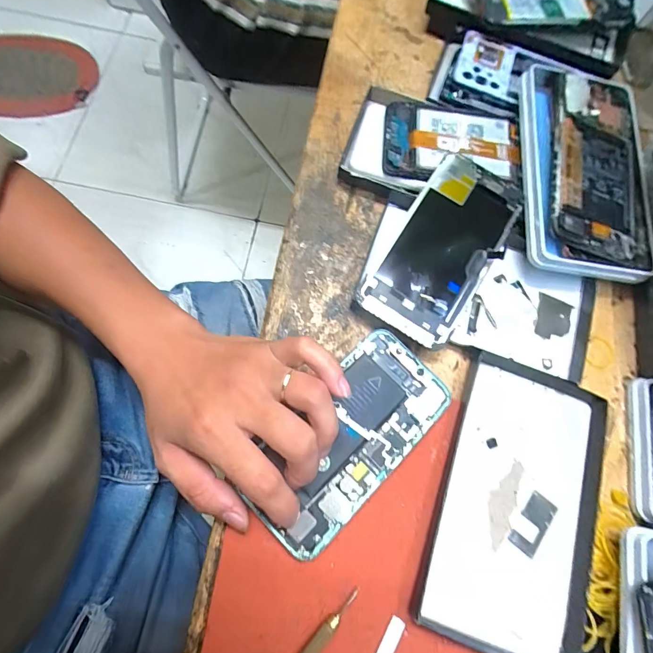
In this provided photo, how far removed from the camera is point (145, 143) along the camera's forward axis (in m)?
1.06

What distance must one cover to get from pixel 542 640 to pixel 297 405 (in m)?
0.21

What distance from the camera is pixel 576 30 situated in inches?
13.38

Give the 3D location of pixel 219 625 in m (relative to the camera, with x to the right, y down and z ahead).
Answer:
(-0.065, 0.181, 0.221)

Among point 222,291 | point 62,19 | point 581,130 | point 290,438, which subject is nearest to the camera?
point 290,438

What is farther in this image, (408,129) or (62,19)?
(62,19)

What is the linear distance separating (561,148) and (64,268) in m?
0.38

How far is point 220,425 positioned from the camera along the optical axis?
0.20 meters

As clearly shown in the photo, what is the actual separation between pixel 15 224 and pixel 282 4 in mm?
422

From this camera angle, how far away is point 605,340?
297 mm

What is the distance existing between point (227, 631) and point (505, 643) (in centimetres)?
16.8

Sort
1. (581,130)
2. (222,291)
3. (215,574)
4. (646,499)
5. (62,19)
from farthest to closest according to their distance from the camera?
(62,19) > (222,291) > (581,130) > (646,499) > (215,574)

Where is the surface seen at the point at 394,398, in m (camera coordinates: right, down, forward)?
(0.047, 0.051, 0.262)

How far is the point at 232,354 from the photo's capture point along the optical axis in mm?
240

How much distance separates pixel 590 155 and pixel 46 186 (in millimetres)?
436

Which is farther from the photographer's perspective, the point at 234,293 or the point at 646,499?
the point at 234,293

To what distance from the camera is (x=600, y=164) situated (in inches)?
11.50

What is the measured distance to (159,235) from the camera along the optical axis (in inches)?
41.46

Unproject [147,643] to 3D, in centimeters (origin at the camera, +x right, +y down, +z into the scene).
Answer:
(-15.5, 27.5, 31.5)

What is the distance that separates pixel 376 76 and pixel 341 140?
8.1 centimetres

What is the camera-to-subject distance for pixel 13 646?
277 millimetres

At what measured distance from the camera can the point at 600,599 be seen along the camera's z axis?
23.7 cm

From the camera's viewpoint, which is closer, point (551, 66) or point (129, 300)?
point (129, 300)
